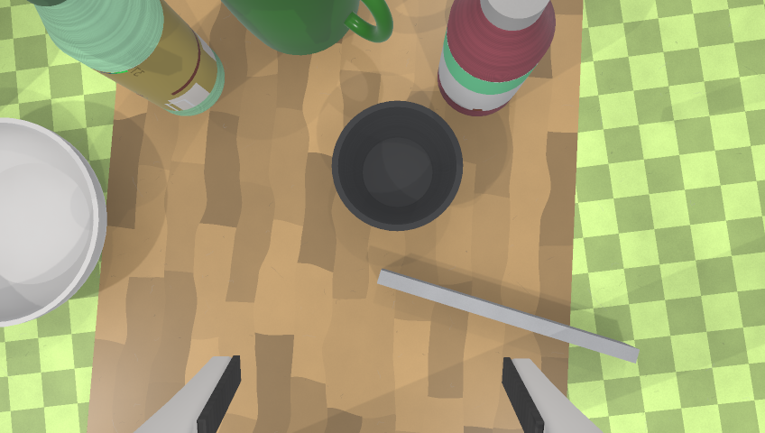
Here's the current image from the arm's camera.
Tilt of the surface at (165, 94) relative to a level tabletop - 90°
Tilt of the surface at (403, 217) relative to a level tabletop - 67°
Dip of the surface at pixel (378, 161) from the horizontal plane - 0°
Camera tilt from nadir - 4°
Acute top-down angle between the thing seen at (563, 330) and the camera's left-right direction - 17°
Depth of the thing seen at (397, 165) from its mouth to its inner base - 3.0 cm
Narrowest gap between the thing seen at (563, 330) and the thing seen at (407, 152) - 2.8 cm
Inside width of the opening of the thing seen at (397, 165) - 7.2 cm
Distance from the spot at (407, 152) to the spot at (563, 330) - 15.1 cm
